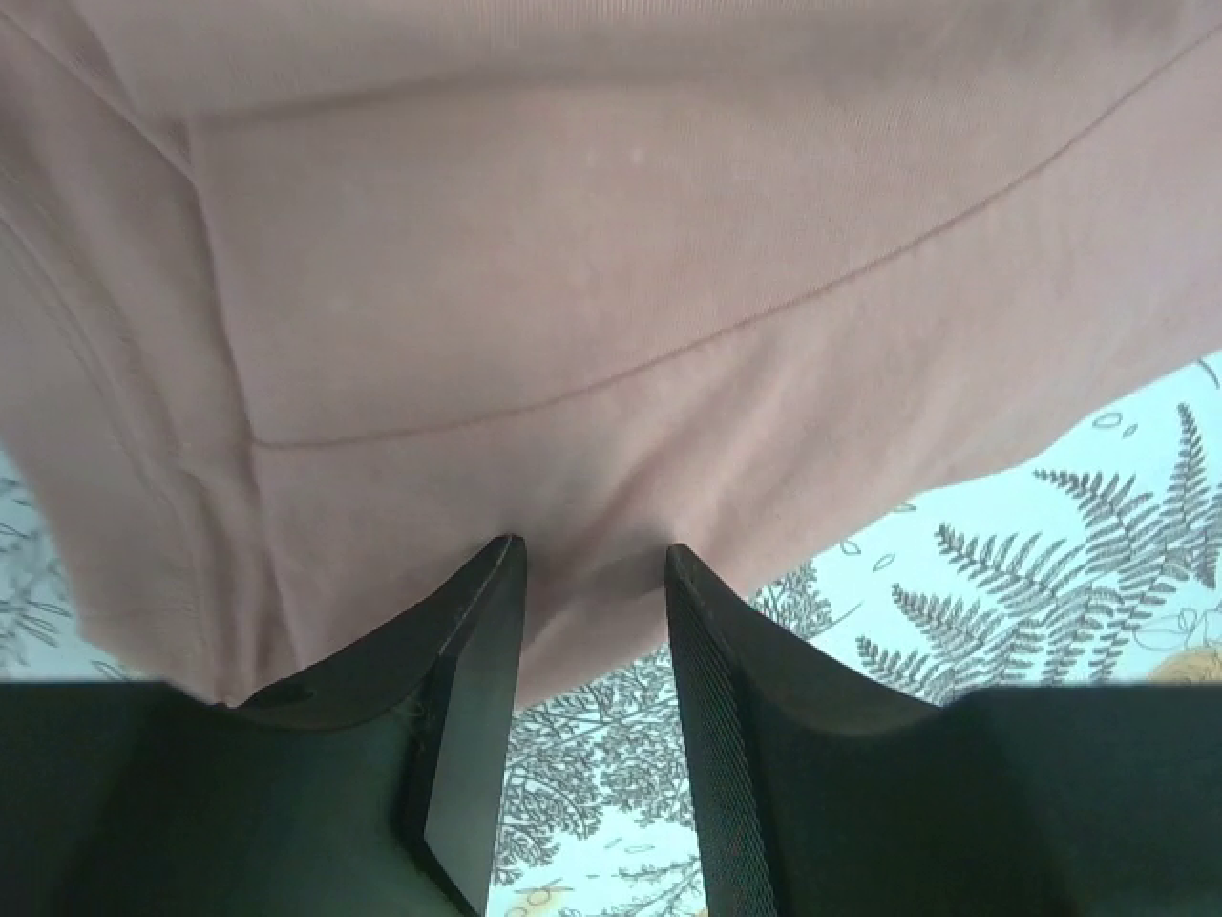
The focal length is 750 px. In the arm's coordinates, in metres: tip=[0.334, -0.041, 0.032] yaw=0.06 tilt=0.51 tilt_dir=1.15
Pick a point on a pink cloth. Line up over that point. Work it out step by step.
Pink cloth: pixel (384, 285)
Where the gripper would land: (581, 539)
Gap right in the image ≈ -0.034 m
Gap up in the image ≈ 0.053 m
Image right, in the arm's axes = (cos(yaw), sin(yaw)) = (cos(0.06), sin(0.06)) = (0.998, 0.060)
Image up, in the arm's axes = (-sin(yaw), cos(yaw)) = (-0.060, 0.998)
Move = gap right * image right + gap up * image up = -0.034 * (0.998, 0.060) + 0.053 * (-0.060, 0.998) = (-0.037, 0.051) m
Target = tip + move = (0.334, -0.041) + (-0.037, 0.051) = (0.297, 0.010) m
Distance to move = sqrt((-0.037)^2 + 0.051^2) = 0.063 m
Lined up before moving (within 0.02 m)? 0.063 >= 0.02, so no
